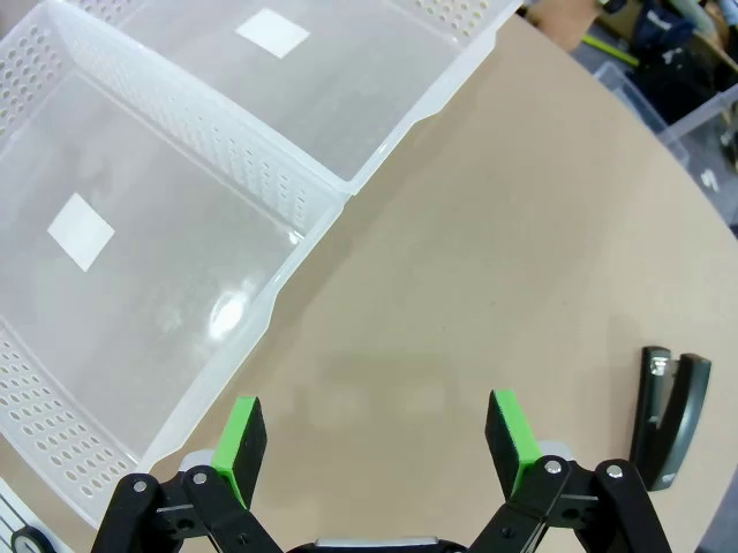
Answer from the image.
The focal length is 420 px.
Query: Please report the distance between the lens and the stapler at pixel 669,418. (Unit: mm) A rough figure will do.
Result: 249
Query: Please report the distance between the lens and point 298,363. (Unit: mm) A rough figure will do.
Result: 255
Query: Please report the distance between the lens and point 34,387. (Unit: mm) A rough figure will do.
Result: 199
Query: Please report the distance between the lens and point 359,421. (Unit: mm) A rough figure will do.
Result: 255
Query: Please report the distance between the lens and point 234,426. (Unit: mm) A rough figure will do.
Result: 115
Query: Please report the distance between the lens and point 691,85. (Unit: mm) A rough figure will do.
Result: 1129
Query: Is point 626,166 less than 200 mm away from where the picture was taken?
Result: no
